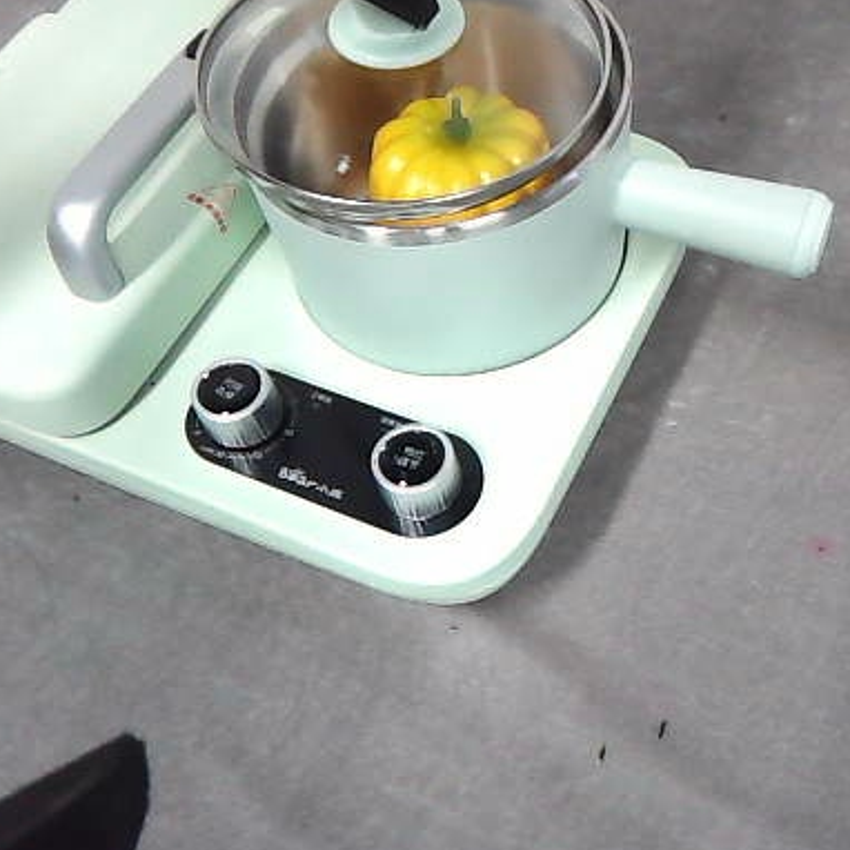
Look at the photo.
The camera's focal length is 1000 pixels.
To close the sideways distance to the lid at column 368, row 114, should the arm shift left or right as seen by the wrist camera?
left
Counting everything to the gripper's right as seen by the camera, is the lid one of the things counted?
no
